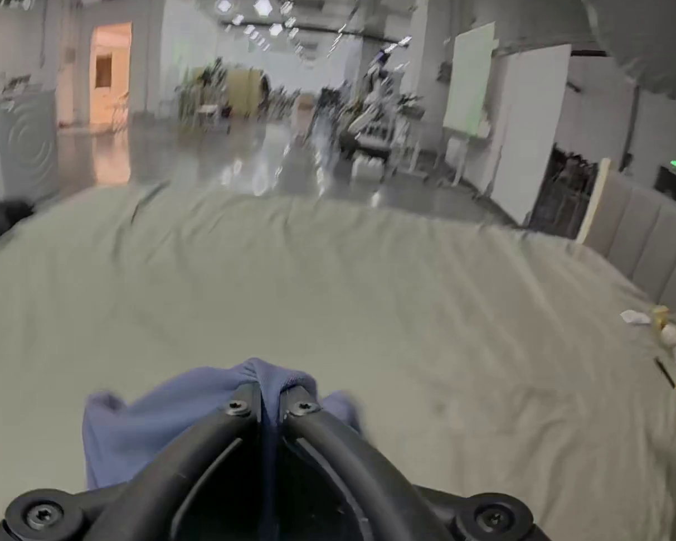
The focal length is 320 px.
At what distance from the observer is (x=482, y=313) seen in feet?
1.97

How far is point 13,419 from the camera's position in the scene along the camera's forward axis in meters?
0.20

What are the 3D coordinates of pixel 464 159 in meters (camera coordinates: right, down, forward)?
(1.824, -1.494, 4.104)

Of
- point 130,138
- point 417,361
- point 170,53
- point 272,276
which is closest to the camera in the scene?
point 417,361

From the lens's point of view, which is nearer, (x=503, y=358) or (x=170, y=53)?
(x=503, y=358)

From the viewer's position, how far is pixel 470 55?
337.1cm

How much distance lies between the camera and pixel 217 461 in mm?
66

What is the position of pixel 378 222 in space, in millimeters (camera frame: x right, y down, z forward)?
(118, -135, 911)

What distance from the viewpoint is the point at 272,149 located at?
420.9 centimetres

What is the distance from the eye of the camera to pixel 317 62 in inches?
240.36

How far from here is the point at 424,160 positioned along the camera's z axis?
505.6 cm

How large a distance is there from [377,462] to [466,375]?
1.446 feet

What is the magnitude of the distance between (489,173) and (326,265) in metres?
3.61

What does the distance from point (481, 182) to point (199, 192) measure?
12.227ft

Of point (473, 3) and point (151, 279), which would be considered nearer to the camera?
point (151, 279)

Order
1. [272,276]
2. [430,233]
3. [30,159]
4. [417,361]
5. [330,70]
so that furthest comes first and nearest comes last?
[330,70] → [30,159] → [430,233] → [272,276] → [417,361]

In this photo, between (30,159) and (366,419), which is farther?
(30,159)

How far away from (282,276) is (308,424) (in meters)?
0.51

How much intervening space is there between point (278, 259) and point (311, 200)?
43.8 cm

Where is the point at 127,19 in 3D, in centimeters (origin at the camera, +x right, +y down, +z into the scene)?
(-408.2, -527.4, 411.4)

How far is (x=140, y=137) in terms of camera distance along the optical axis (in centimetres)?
412.5

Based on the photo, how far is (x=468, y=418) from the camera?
37.9cm

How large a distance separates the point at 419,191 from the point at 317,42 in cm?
499.3
